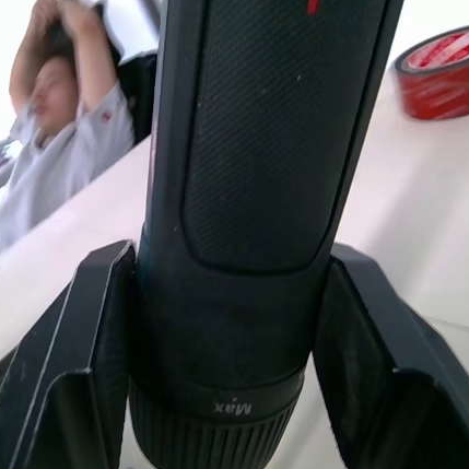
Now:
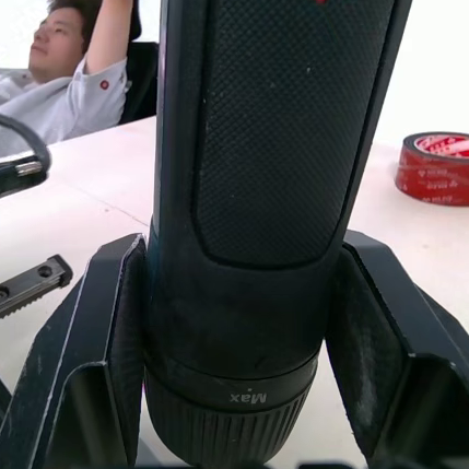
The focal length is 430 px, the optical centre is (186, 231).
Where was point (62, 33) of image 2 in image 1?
[57, 83]
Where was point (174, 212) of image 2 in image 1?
on the gripper
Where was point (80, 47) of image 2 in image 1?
[74, 89]
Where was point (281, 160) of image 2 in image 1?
on the gripper
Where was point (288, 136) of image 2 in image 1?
on the gripper
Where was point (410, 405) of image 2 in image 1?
on the gripper
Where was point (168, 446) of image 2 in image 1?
on the gripper
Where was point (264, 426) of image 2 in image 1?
on the gripper
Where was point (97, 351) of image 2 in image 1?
on the gripper
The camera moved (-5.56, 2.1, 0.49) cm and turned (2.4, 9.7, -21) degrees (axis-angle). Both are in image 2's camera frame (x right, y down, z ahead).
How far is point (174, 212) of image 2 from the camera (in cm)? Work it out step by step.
Match in image 1: it moves with the camera, so can't triangulate
Depth ≈ 6.8 cm
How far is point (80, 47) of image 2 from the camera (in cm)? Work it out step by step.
Match in image 1: (74, 89)
Lens distortion: small
Without the rotation = (74, 89) rotated by (-2.4, -9.7, 21) degrees = (55, 57)
Disparity in x = 55 - 80 = -25 px
Pixels from centre = 55 - 186 = -131 px
Depth = (focal length · move right - pixels from centre · move ahead) / disparity = (430 · (-5.56) - (-131) · 0.49) / (-25) = (-2390.8 - (-64.19)) / (-25) = -2326.61 / (-25) = 93.1 cm
